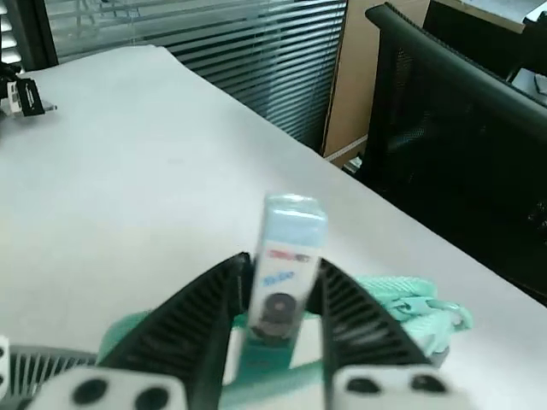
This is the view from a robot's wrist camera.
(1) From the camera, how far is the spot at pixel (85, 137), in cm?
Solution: 51.6 centimeters
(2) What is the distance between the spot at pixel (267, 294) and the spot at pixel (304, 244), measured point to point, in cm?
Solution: 2.0 centimeters
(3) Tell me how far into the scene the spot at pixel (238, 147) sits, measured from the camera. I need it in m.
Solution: 0.562 meters
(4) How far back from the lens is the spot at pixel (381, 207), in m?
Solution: 0.527 meters
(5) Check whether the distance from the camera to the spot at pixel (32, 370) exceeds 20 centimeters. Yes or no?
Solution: no
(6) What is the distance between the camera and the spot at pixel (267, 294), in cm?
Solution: 12.4 centimeters
